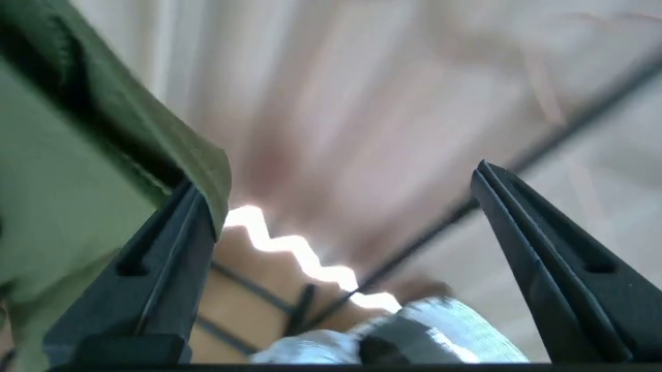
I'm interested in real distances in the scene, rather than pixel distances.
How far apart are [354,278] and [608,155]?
0.835m

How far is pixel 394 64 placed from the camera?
630 mm

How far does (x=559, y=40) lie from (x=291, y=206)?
76.9 cm

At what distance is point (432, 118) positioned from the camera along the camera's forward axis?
69.1cm

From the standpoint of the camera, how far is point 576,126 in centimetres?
63.3

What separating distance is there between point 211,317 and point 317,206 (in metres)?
0.437

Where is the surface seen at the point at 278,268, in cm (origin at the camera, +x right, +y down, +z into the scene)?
(-16.4, 27.1, 111.1)

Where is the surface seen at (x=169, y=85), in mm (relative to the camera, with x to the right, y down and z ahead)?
(-386, -243, 814)

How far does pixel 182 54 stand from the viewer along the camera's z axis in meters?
0.730

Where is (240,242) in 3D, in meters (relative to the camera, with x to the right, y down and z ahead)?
(-0.287, 0.184, 1.099)

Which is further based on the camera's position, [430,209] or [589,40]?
[430,209]

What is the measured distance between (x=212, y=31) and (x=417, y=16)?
1.279 ft

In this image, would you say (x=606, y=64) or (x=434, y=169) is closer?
(x=606, y=64)

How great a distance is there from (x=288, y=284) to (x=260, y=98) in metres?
0.618

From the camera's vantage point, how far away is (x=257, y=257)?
1097 millimetres

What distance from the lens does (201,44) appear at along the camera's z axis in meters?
0.692

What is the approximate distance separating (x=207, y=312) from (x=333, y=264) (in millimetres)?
467

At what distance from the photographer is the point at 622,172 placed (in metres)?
0.684

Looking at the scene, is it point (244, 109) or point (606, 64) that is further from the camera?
point (244, 109)

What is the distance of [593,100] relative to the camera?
59.1 cm

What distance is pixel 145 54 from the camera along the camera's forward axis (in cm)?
75.8
